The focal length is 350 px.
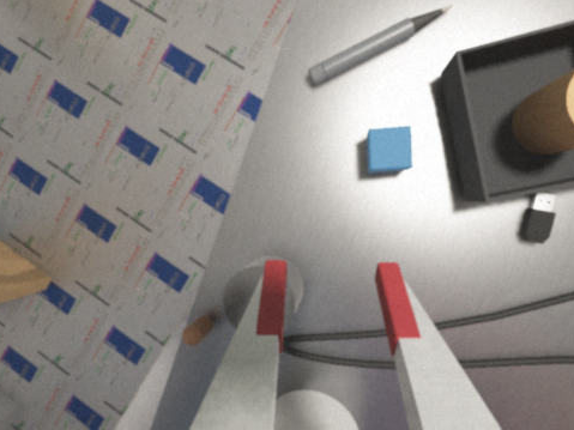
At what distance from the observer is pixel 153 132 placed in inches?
47.14

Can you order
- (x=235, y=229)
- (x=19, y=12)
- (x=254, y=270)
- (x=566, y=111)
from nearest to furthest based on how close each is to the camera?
(x=566, y=111), (x=254, y=270), (x=235, y=229), (x=19, y=12)

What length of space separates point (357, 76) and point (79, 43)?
1.329 m

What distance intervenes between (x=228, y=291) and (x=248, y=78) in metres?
1.015

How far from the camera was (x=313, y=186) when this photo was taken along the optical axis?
0.897ft

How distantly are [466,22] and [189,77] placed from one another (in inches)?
42.12

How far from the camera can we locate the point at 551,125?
197mm

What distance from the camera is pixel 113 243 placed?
4.093ft

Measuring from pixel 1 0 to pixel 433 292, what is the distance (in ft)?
5.661

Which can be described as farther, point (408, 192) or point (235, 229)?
point (235, 229)

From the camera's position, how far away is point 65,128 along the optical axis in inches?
49.54

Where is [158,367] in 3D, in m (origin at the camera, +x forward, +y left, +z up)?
(0.309, 0.112, -0.133)

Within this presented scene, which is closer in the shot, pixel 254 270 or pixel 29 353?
pixel 254 270

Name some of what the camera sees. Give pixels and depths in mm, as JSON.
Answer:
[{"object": "marker", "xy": [372, 46], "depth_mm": 247}, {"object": "tray", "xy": [501, 95], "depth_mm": 242}, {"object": "USB stick", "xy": [538, 218], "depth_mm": 235}, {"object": "cap", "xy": [197, 331], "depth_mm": 272}, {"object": "block", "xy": [390, 149], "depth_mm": 233}]

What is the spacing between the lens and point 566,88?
0.594ft

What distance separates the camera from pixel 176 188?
119.3cm

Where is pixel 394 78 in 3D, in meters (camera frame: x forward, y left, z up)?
(0.258, -0.081, 0.103)

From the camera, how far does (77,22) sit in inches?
48.36
